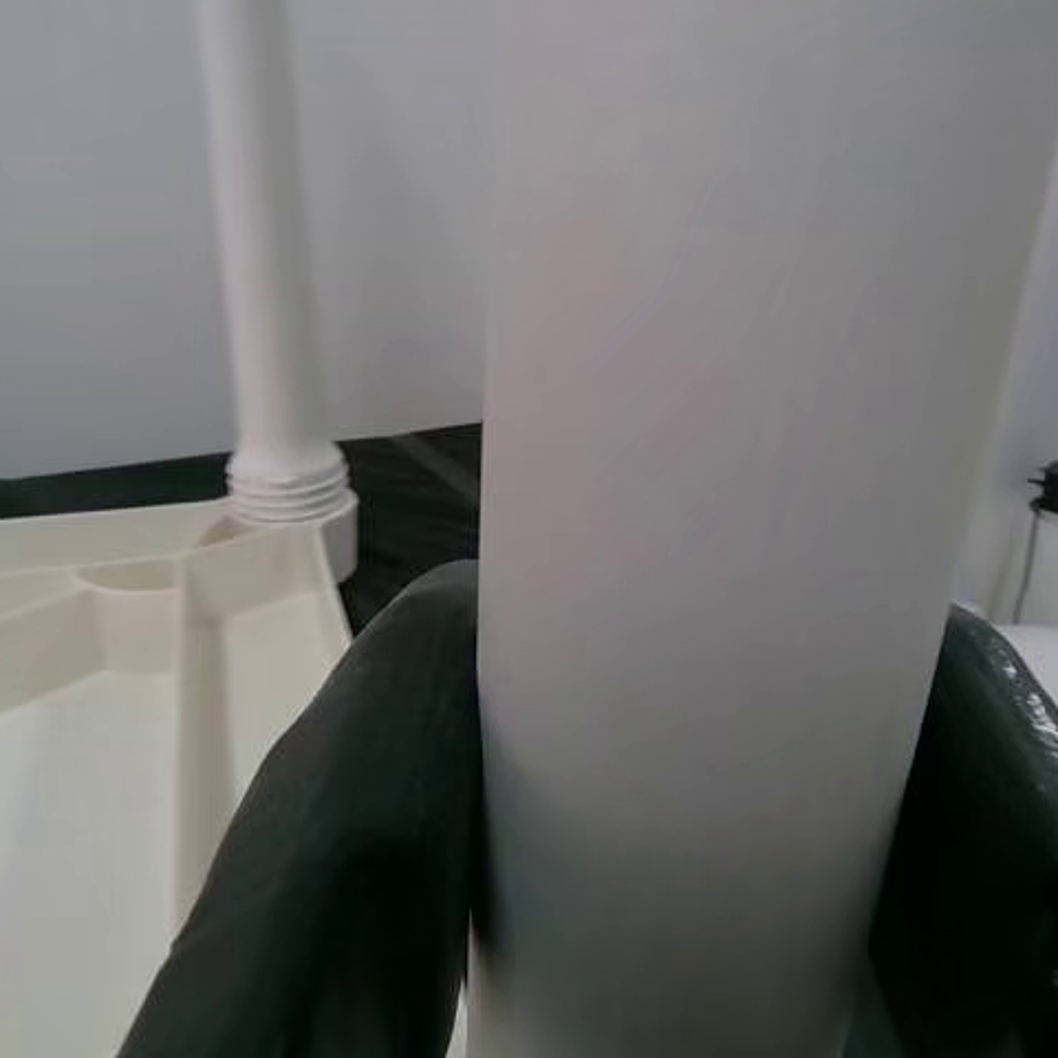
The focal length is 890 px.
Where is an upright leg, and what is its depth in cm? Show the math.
Pixel: (763, 488)
Edges: (483, 518), (961, 535)
Span in the image = √((961 - 483)² + (535 - 518)²) = 478 px
Physical span ≈ 3.2 cm
Depth = focal length × physical span / span in the image = 890 × 3.2 / 478 = 6.0 cm
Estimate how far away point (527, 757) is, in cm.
6.2
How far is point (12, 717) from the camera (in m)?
0.293
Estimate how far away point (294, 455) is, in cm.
40.7
